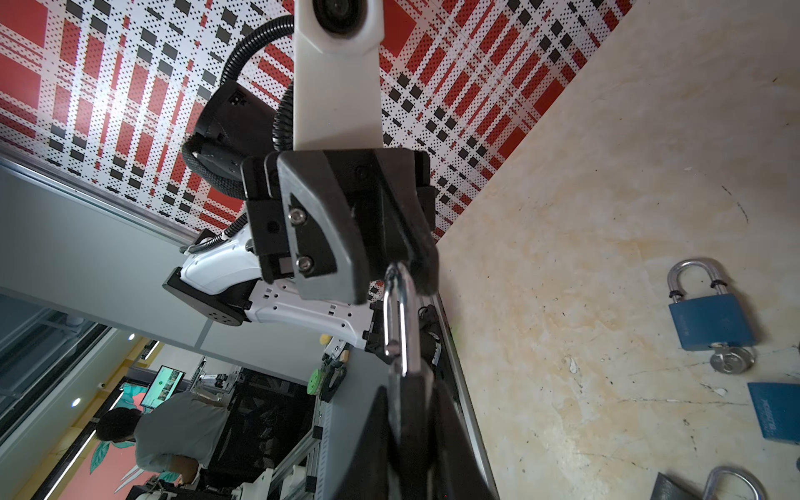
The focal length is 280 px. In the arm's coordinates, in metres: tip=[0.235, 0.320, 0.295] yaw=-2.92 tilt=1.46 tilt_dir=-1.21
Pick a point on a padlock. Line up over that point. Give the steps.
Padlock: at (406, 416)
Going straight down, the gripper lands: below the image
Error right in the image ≈ 0.019 m
Error up in the image ≈ -0.014 m (measured parallel to the ground, though from here the point appears above the landing spot)
Image right, in the arm's axes = (cos(yaw), sin(yaw)) = (cos(-2.92), sin(-2.92)) = (-0.976, -0.220)
Image up, in the arm's axes = (-sin(yaw), cos(yaw)) = (0.220, -0.976)
Move = error right × image right + error up × image up = 0.019 × (-0.976, -0.220) + (-0.014) × (0.220, -0.976) = (-0.022, 0.009) m
Target = tip + move = (0.235, 0.320) + (-0.022, 0.009) = (0.213, 0.329) m
Distance to move = √((-0.022)² + 0.009²) = 0.024 m
Lined up before moving (within 0.02 m)? 0.024 ≥ 0.02, so no
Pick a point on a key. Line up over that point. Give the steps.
Key: at (731, 359)
Going straight down, the gripper lands: below the image
Error right in the image ≈ 0.083 m
Error up in the image ≈ 0.078 m
Image right, in the arm's axes = (cos(yaw), sin(yaw)) = (cos(-2.92), sin(-2.92)) = (-0.976, -0.220)
Image up, in the arm's axes = (-sin(yaw), cos(yaw)) = (0.220, -0.976)
Move = error right × image right + error up × image up = 0.083 × (-0.976, -0.220) + 0.078 × (0.220, -0.976) = (-0.064, -0.094) m
Target = tip + move = (0.235, 0.320) + (-0.064, -0.094) = (0.171, 0.226) m
Distance to move = √((-0.064)² + (-0.094)²) = 0.114 m
Lined up before moving (within 0.02 m)? 0.114 ≥ 0.02, so no
